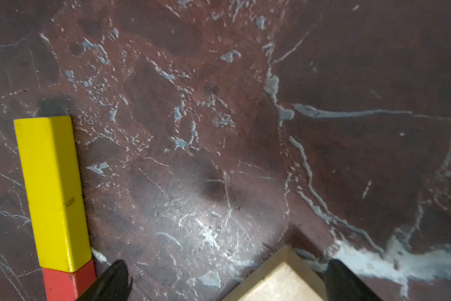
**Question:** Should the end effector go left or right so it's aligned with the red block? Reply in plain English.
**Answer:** With respect to the fingers, the red block is located on the left.

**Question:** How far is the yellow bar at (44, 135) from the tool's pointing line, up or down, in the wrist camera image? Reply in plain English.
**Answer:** The vertical component of the yellow bar at (44, 135)'s offset from the gripper axis, in the wrist image, is 30 mm up.

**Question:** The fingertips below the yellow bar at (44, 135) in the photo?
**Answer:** Yes.

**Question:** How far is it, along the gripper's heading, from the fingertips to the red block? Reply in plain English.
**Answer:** Along the gripper's pointing direction, the red block lies ahead of the fingertips by 29 mm.

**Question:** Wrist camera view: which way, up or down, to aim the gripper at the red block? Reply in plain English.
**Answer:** To point right at the red block, the image-frame shift for the gripper is down.

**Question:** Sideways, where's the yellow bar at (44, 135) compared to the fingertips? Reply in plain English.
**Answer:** The TCP must translate sideways to align with the yellow bar at (44, 135), by 105 mm left.

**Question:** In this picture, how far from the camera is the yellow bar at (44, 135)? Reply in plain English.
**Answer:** From the lens, the yellow bar at (44, 135) is about 133 mm away.

